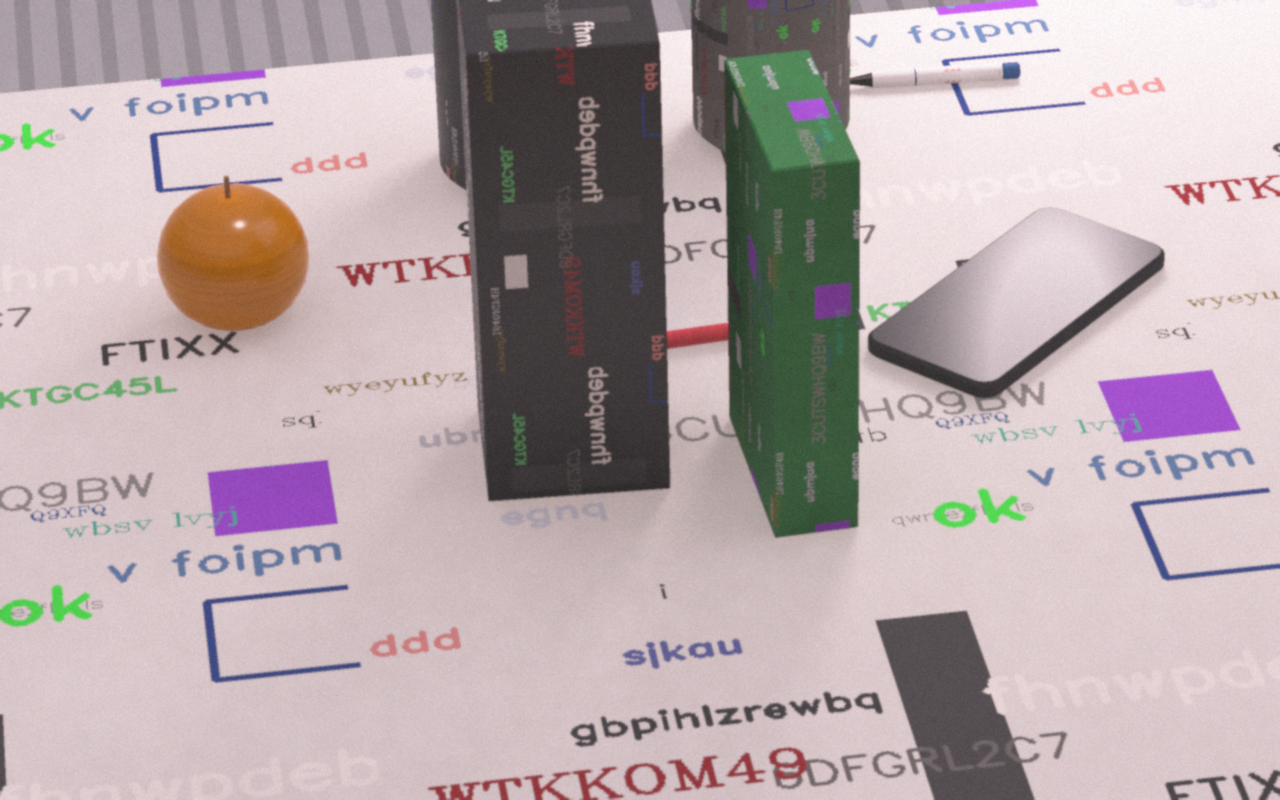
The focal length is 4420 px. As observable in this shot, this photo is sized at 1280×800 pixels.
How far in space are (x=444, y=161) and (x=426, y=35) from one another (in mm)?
1807

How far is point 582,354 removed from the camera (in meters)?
1.775

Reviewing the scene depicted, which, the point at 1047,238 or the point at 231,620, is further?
the point at 1047,238

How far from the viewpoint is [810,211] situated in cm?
170.3

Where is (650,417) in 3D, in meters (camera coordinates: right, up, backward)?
(0.004, -0.007, -1.795)

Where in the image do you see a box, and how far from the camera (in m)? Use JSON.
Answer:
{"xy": [793, 291], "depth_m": 1.721}

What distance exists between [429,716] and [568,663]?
0.062m

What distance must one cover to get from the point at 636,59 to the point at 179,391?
296 mm

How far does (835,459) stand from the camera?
176.8cm

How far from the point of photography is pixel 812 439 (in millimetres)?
1761

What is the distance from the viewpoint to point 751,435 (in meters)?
1.809

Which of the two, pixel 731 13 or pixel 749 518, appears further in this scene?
pixel 731 13

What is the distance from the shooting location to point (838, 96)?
6.655 feet

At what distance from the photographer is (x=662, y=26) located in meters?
3.814

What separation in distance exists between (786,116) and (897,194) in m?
0.292

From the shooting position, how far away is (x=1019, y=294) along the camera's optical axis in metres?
1.920

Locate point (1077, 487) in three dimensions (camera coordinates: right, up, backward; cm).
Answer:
(17.9, -3.6, -181.0)

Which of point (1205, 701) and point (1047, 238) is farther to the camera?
point (1047, 238)
